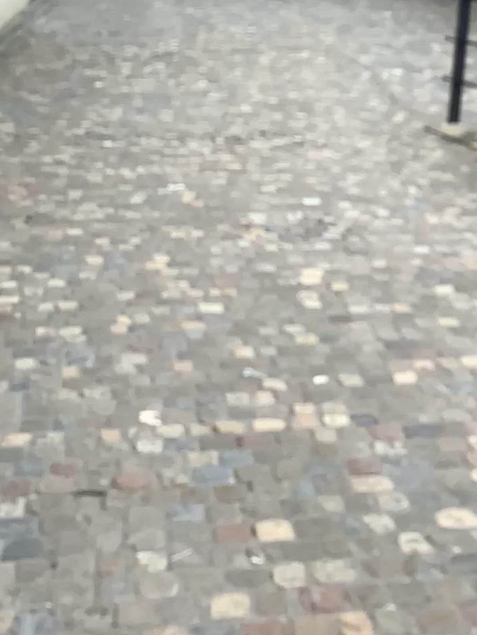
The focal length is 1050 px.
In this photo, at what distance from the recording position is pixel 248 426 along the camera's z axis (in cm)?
328

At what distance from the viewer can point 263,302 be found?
432 centimetres

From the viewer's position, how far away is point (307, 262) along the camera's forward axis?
15.6 ft

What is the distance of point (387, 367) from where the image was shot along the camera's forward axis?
12.2 ft

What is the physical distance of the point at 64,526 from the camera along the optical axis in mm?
2723

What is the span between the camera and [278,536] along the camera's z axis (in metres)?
2.68

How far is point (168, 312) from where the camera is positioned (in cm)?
421

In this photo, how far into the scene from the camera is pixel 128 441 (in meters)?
3.18

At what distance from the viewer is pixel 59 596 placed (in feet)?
7.99
